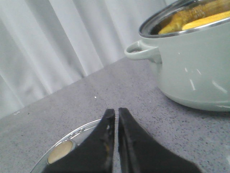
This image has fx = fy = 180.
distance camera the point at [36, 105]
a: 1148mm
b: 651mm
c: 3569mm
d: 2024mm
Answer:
b
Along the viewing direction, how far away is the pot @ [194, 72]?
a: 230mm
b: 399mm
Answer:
a
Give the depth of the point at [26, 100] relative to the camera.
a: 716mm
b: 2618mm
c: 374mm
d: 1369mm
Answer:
a
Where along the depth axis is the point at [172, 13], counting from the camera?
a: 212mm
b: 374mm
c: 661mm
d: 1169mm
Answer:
b
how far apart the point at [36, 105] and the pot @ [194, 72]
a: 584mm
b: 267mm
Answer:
a
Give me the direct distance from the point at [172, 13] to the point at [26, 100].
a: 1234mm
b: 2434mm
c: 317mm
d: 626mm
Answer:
d
